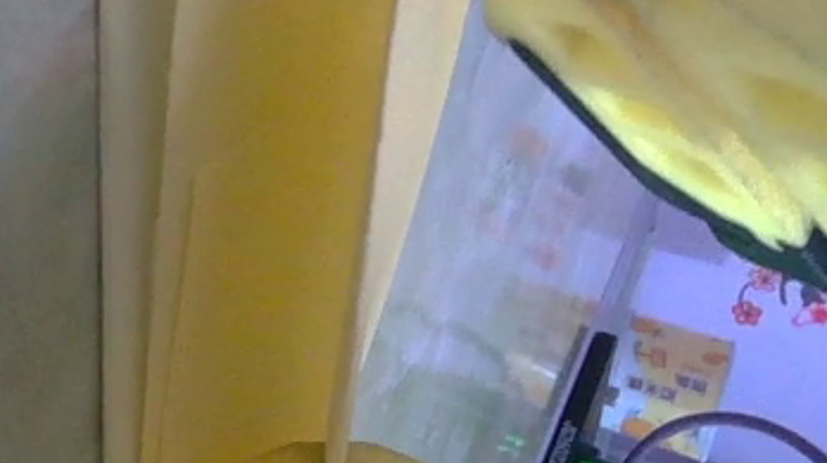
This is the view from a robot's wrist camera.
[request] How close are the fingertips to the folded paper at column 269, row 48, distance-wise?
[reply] roughly 4.5 centimetres
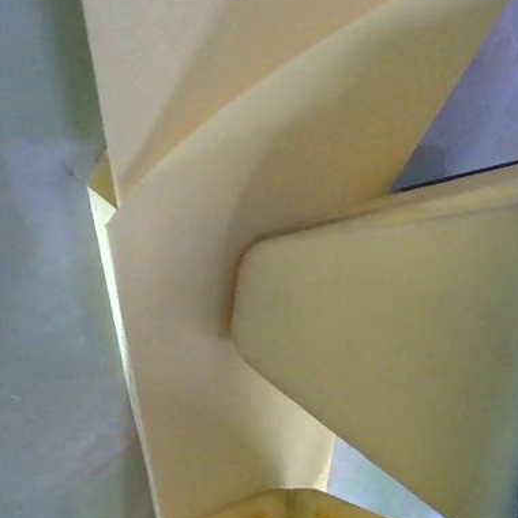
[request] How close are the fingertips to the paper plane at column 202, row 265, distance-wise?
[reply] roughly 4.7 centimetres
